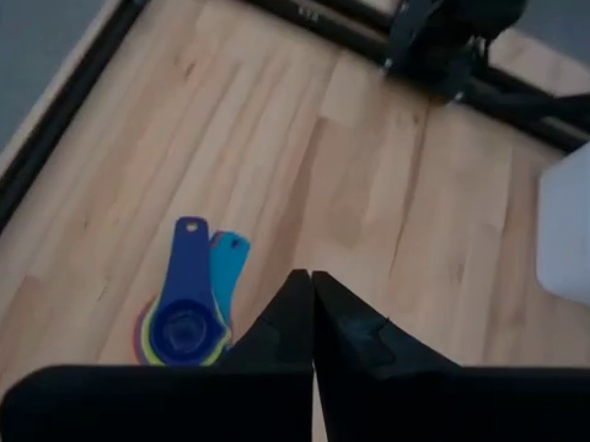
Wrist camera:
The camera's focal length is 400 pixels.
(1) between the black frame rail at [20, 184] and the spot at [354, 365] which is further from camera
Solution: The black frame rail at [20, 184]
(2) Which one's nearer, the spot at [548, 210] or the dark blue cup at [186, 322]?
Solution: The dark blue cup at [186, 322]
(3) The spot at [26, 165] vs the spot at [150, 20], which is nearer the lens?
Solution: The spot at [26, 165]
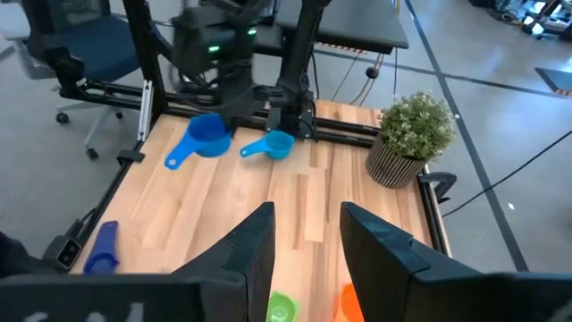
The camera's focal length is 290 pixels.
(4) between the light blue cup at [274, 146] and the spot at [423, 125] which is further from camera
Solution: The light blue cup at [274, 146]
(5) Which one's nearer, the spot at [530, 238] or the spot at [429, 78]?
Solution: The spot at [530, 238]
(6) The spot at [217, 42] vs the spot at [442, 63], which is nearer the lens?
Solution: The spot at [217, 42]
